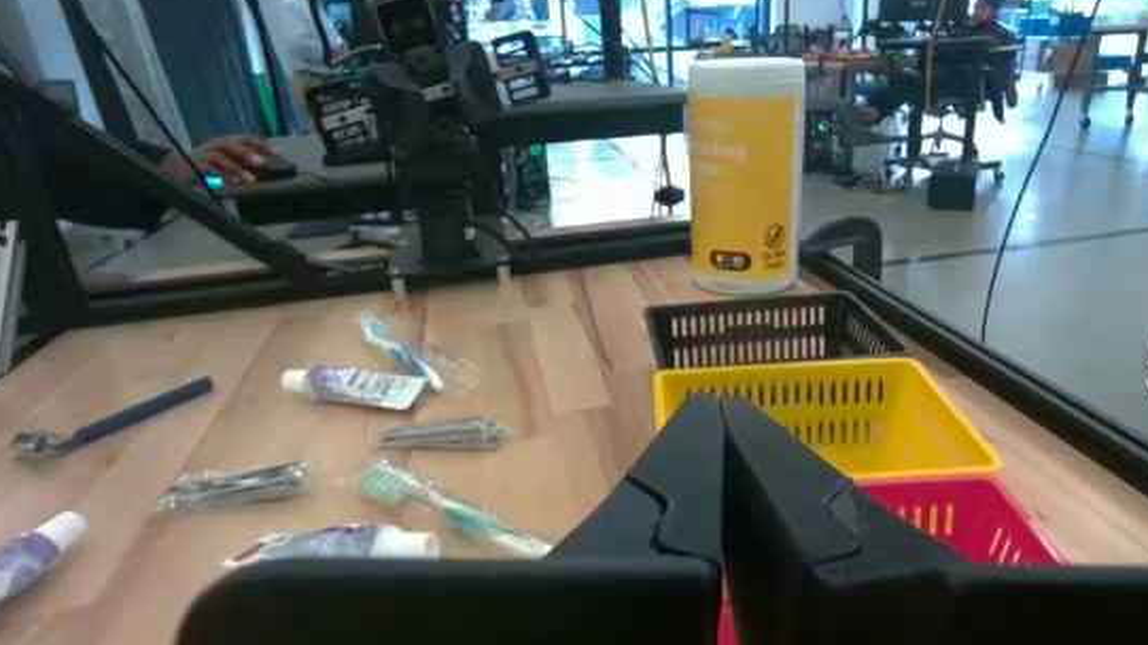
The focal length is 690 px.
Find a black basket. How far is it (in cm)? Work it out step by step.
Pixel: (815, 327)
Edges: (651, 337), (882, 323)
Apparent size = √((882 - 651)² + (337 - 323)²) = 231 px
True size ≈ 16.1 cm
Depth = focal length × true size / apparent size = 690 × 16.1 / 231 = 48.1 cm
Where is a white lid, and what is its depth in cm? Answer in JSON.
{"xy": [64, 529], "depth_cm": 34.5}
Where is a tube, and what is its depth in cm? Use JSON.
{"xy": [334, 385], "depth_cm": 48.5}
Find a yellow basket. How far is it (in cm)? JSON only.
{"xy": [866, 408], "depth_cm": 40.5}
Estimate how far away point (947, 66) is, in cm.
392.6
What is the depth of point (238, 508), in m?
0.380
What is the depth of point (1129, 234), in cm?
351.5
